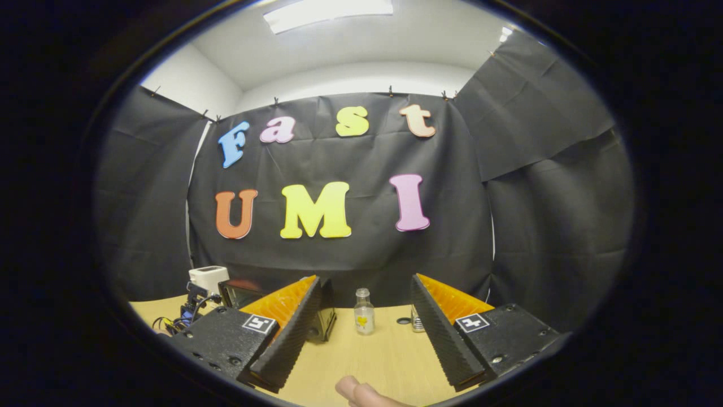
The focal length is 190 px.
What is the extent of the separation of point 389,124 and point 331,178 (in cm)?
52.7

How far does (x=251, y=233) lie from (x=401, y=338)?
899 mm

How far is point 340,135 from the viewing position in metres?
0.984

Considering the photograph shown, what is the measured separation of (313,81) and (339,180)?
1.445 meters

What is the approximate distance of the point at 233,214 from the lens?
33.96 inches

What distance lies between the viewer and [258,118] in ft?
3.238

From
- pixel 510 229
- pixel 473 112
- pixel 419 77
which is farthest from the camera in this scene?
pixel 419 77

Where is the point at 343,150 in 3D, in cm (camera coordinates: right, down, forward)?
(-10.4, -35.7, 96.2)

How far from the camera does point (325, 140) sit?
0.979m

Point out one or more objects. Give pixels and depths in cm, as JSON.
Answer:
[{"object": "oven", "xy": [237, 292], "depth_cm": 43.0}]

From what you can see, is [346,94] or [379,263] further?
[346,94]

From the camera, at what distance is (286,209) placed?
88.7 centimetres

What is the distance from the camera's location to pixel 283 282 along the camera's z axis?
0.798 meters

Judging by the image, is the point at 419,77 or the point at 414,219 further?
the point at 419,77

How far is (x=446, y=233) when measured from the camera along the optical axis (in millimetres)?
859

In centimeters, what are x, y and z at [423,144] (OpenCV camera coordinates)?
(35.4, -40.6, 95.7)

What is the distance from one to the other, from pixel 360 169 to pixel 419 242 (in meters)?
0.524

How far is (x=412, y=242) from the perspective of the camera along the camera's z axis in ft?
2.789
